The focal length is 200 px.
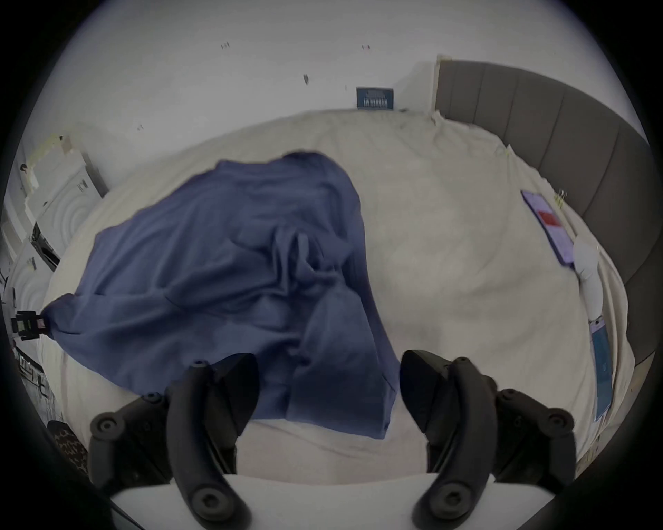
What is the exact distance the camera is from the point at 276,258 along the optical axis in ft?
0.70

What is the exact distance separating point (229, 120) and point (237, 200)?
2.785ft

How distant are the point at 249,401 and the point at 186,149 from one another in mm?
1035

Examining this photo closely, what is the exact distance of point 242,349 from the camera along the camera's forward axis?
0.542ft

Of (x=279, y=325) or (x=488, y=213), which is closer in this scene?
(x=279, y=325)

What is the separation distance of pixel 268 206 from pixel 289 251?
0.07 meters

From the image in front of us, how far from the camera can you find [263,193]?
0.25 metres

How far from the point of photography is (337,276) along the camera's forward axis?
0.645 ft

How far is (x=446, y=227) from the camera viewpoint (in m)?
0.20

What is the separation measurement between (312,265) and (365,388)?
13.1cm

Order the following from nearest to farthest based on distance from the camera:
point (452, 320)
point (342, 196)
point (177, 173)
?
point (452, 320) → point (342, 196) → point (177, 173)

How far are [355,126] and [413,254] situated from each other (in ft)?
1.55

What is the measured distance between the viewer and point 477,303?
144 millimetres

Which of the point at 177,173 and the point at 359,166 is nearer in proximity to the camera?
the point at 359,166

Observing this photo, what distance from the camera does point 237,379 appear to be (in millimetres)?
96

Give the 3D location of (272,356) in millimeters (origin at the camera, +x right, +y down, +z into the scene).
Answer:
(-53, 82, 160)

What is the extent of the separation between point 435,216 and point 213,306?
283 mm

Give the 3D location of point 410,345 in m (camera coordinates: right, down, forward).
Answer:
(0.060, 0.061, 0.133)

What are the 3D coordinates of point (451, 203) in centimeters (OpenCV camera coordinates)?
(15.9, -8.3, 22.1)

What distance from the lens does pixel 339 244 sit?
21.7 centimetres

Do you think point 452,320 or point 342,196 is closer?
point 452,320

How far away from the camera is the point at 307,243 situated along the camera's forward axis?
0.705 ft

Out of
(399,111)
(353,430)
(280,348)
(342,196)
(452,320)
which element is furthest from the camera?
(399,111)
